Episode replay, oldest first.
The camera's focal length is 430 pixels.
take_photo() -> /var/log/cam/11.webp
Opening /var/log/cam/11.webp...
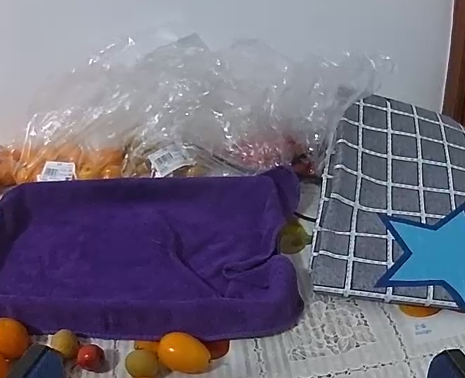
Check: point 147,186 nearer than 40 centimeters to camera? No.
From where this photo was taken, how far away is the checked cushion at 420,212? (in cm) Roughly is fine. 46
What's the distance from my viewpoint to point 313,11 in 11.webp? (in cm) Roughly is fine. 62
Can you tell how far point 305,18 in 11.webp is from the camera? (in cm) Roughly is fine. 62
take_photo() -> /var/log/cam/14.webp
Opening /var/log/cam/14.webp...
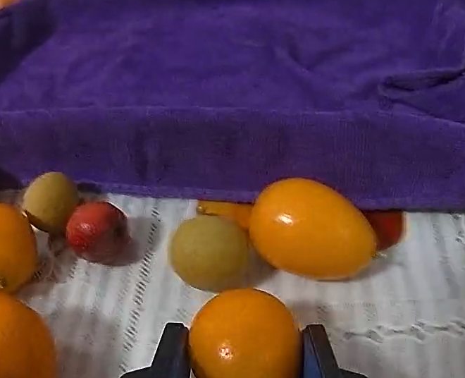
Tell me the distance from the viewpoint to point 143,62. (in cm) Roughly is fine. 27
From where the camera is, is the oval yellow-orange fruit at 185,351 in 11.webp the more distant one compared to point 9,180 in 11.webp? No.
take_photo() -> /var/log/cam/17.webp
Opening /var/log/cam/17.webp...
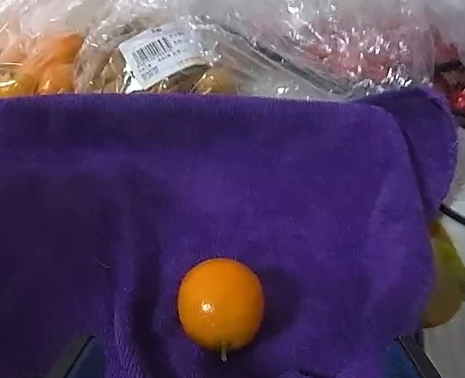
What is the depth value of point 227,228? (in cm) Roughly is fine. 20
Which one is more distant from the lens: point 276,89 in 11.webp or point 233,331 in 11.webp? point 276,89 in 11.webp
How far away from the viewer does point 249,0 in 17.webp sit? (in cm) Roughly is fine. 25
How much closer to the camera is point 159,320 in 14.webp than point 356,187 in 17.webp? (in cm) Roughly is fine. 5
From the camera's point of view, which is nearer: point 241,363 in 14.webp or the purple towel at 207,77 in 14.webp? point 241,363 in 14.webp
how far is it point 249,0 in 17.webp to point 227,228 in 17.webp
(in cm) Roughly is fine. 14
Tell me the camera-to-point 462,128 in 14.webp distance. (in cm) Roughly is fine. 14
